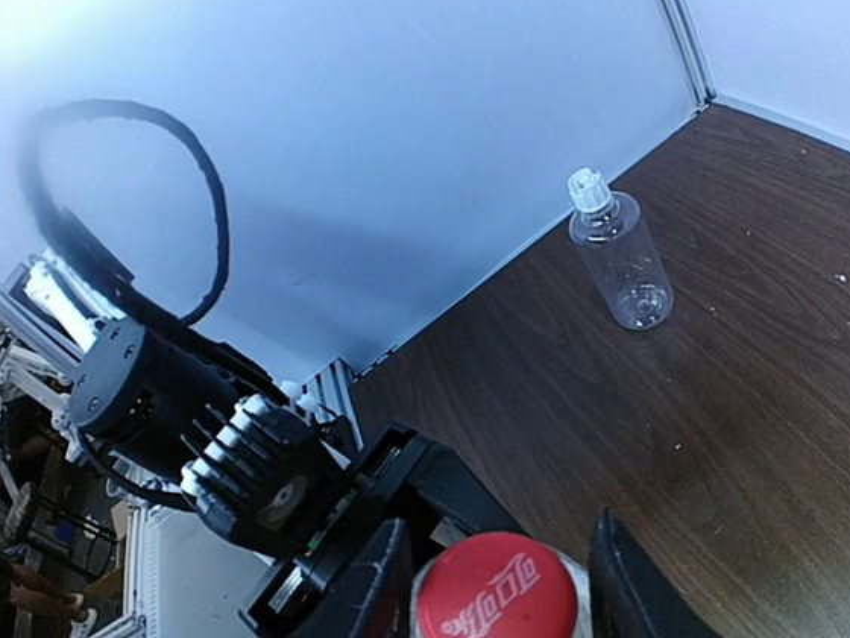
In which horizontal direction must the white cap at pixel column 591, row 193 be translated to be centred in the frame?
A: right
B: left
B
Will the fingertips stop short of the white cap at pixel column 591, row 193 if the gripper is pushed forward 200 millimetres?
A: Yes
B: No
A
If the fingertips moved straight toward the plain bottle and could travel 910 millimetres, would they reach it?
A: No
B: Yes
B
